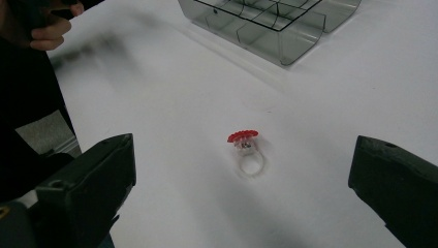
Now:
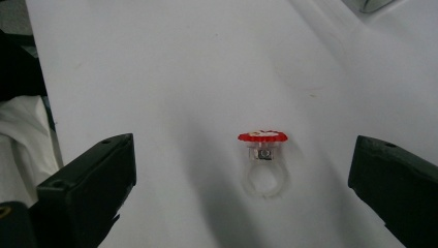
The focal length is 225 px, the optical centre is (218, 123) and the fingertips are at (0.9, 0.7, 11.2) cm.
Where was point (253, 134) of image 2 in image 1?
[236, 133]
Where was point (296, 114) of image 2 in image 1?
[261, 122]
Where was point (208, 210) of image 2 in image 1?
[216, 198]
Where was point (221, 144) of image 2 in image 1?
[216, 150]
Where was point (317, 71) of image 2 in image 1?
[268, 99]
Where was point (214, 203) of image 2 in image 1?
[219, 191]
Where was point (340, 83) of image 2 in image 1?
[284, 102]
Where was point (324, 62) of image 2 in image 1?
[271, 93]
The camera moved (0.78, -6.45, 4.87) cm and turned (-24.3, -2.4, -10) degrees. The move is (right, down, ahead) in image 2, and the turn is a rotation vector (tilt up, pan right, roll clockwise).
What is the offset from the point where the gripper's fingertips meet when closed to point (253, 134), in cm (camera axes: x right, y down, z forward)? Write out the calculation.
Same point in image 1: (236, 133)
Lens distortion: small
Corrected for the turn = (236, 133) rotated by (24.3, 2.4, 10) degrees = (254, 38)
Disparity in y = 38 - 134 = -96 px
Pixels from centre = 38 - 123 = -85 px
Depth = (focal length · move down - pixels from centre · move ahead) / disparity = (225 · (-6.45) - (-85) · 4.87) / (-96) = (-1451.25 - (-413.95)) / (-96) = -1037.3 / (-96) = 10.8 cm
Right of the camera = (x - centre x) · depth / focal length = (253 - 218) · 10.8 / 225 = 1.7 cm
Down from the camera = (y - centre y) · depth / focal length = (134 - 123) · 10.8 / 225 = 0.5 cm
Offset = (right, down, depth) - fingertips = (1.7, 0.5, 10.8) - (0.9, 0.7, 11.2) = (0.8, -0.2, -0.4) cm
Between the fingers? yes
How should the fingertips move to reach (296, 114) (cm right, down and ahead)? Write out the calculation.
Same point in image 1: (261, 122)
Lens distortion: small
Corrected for the turn = (261, 122) rotated by (24.3, 2.4, 10) degrees = (284, 30)
Disparity in y = 30 - 114 = -84 px
Pixels from centre = 30 - 123 = -93 px
Depth = (focal length · move down - pixels from centre · move ahead) / disparity = (225 · (-6.45) - (-93) · 4.87) / (-84) = (-1451.25 - (-452.91)) / (-84) = -998.34 / (-84) = 11.9 cm
Right of the camera = (x - centre x) · depth / focal length = (296 - 218) · 11.9 / 225 = 4.1 cm
Down from the camera = (y - centre y) · depth / focal length = (114 - 123) · 11.9 / 225 = -0.5 cm
Offset = (right, down, depth) - fingertips = (4.1, -0.5, 11.9) - (0.9, 0.7, 11.2) = (3.2, -1.2, 0.7) cm
Between the fingers? maybe
